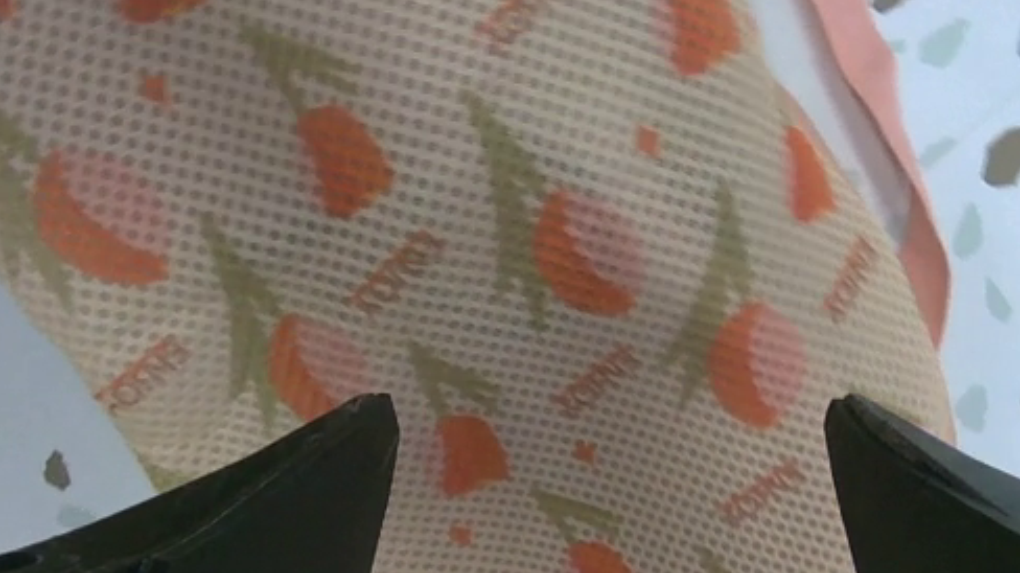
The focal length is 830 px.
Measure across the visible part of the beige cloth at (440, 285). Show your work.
True size ≈ 19.0 cm
Edges: (9, 285), (908, 285)
Apparent size = 908 - 9 = 899 px
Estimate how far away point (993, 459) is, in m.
0.260
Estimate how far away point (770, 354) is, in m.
0.182
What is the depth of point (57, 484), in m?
0.209
